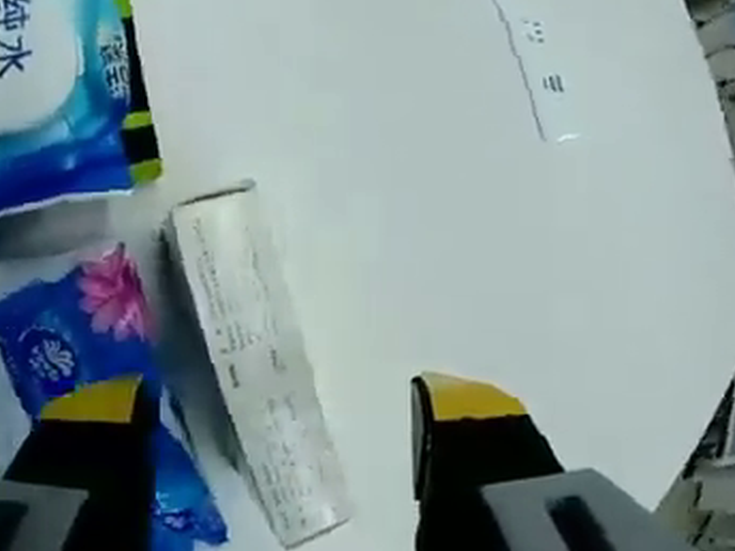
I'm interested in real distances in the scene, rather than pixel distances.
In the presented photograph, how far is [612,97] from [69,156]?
0.41 metres

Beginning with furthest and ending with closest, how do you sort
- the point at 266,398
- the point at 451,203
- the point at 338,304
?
the point at 451,203, the point at 338,304, the point at 266,398

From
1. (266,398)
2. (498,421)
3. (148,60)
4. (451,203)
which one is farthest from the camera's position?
(451,203)

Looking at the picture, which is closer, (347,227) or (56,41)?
(56,41)

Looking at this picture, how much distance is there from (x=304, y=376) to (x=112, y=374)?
0.06m

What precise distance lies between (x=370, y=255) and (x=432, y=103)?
0.307 feet

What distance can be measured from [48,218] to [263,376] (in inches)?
4.23

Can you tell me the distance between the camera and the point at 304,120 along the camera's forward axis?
19.9cm

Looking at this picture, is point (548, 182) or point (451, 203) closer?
point (451, 203)

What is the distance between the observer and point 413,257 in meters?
0.23

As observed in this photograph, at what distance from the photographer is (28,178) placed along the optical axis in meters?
0.11

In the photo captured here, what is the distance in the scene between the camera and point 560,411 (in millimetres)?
298

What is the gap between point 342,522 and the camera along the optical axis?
0.14 meters

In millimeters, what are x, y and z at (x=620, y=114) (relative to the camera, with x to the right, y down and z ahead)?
(241, -131, 352)

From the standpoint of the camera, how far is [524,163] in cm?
27.5

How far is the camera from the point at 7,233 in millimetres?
135

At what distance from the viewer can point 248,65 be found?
0.18 metres

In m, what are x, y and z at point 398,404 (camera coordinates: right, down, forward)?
(0.018, 0.067, 0.228)

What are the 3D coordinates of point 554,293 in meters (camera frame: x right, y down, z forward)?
(0.127, 0.017, 0.289)

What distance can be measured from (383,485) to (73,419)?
0.593 ft

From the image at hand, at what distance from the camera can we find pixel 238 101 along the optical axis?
0.600 ft

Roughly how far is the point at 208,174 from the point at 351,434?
0.463 feet

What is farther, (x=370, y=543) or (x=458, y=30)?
(x=458, y=30)
